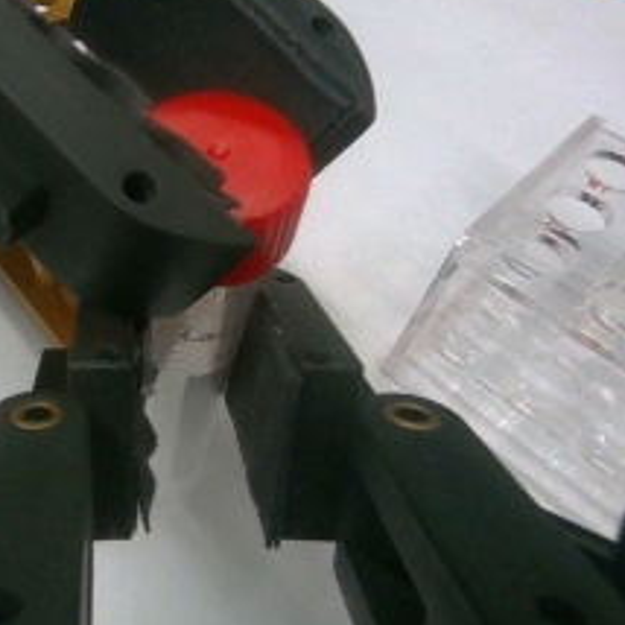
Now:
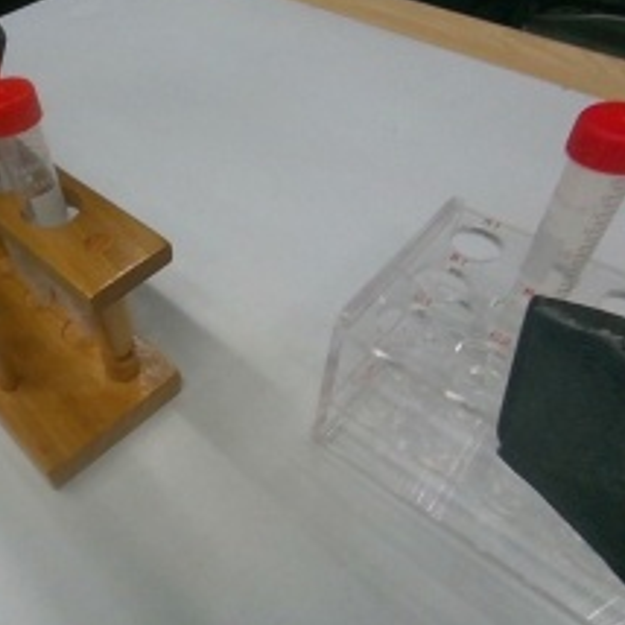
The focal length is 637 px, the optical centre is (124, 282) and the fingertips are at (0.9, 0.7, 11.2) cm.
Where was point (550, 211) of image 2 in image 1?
out of view
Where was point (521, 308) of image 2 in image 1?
out of view
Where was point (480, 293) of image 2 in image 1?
[620, 226]
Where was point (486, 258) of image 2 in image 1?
out of view
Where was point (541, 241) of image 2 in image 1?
out of view
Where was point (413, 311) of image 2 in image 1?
[540, 238]
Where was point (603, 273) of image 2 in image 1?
out of view
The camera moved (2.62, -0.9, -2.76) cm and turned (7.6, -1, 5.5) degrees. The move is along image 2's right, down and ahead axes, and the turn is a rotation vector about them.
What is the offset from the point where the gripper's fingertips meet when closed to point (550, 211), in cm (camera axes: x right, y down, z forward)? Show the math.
In image 1: out of view, so can't triangulate
Depth by eye ≈ 19.1 cm
Right of the camera = (x − centre x) × depth ÷ focal length = (550 − 124) × 19.1 ÷ 637 = 12.8 cm
Down from the camera = (y − centre y) × depth ÷ focal length = (211 − 282) × 19.1 ÷ 637 = -2.1 cm
Offset = (right, down, depth) − fingertips = (12.8, -2.1, 19.1) − (0.9, 0.7, 11.2) = (11.9, -2.8, 7.9) cm
Would closing now pinch that exact spot? no
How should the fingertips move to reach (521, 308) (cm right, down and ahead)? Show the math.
In image 1: out of view, so can't triangulate
Depth by eye ≈ 19.7 cm
Right of the camera = (x − centre x) × depth ÷ focal length = (521 − 124) × 19.7 ÷ 637 = 12.3 cm
Down from the camera = (y − centre y) × depth ÷ focal length = (308 − 282) × 19.7 ÷ 637 = 0.8 cm
Offset = (right, down, depth) − fingertips = (12.3, 0.8, 19.7) − (0.9, 0.7, 11.2) = (11.4, 0.1, 8.5) cm
Would closing now pinch that exact spot? no
